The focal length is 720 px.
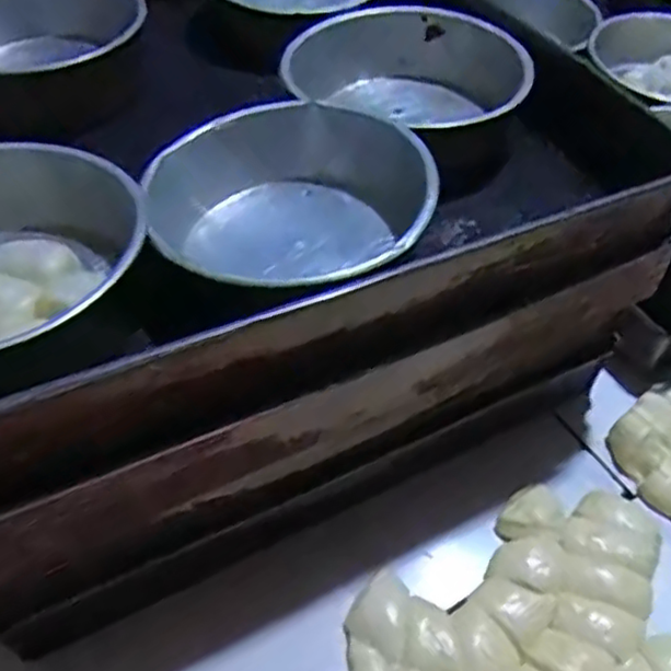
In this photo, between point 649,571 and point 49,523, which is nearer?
point 49,523

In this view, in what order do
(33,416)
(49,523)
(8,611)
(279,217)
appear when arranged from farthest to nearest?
(279,217)
(8,611)
(49,523)
(33,416)

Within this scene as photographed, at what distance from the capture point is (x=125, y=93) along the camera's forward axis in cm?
59.4

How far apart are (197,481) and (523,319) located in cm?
20.0

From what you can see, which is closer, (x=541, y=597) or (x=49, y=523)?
(x=49, y=523)

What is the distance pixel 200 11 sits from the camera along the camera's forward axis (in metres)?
0.592

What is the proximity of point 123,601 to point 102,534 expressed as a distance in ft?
0.344

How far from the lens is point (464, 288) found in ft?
1.201

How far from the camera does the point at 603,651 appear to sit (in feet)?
1.375

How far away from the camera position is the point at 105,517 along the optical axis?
1.151 feet

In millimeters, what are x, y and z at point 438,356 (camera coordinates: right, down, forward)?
(56, 11, 387)

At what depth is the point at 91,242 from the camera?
441 mm

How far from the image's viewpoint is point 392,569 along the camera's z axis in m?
0.461

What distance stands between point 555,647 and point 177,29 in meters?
0.535

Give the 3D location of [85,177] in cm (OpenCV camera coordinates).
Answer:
(-14.3, -9.1, 42.4)

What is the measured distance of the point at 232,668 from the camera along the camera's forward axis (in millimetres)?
429

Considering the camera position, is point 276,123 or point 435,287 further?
point 276,123

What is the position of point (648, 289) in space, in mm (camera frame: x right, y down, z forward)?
(206, -30, 468)

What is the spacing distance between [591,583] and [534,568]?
0.036m

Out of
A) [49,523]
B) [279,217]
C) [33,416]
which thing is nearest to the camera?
[33,416]

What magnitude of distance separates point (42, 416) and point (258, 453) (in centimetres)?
11.8

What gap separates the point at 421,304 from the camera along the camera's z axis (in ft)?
1.186

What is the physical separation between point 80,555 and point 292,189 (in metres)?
0.243
